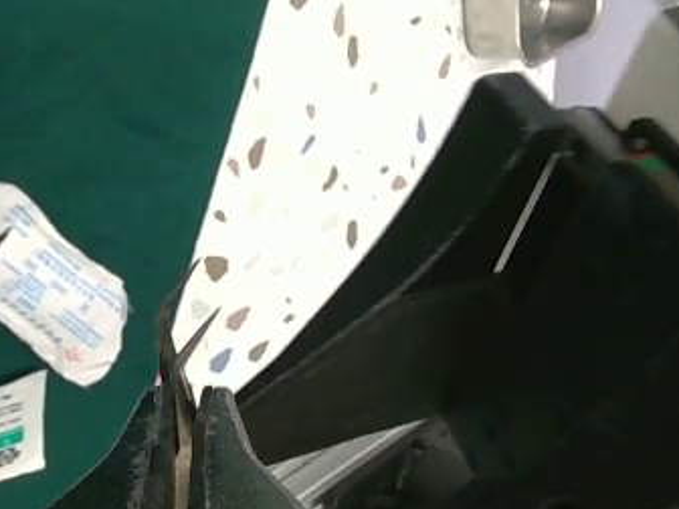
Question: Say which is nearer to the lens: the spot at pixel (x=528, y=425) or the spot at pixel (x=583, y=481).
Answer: The spot at pixel (x=583, y=481) is the nearer one.

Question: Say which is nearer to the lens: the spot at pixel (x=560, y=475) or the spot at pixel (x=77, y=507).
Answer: The spot at pixel (x=77, y=507) is the nearer one.

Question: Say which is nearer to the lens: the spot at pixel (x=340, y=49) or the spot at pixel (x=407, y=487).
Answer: The spot at pixel (x=340, y=49) is the nearer one.

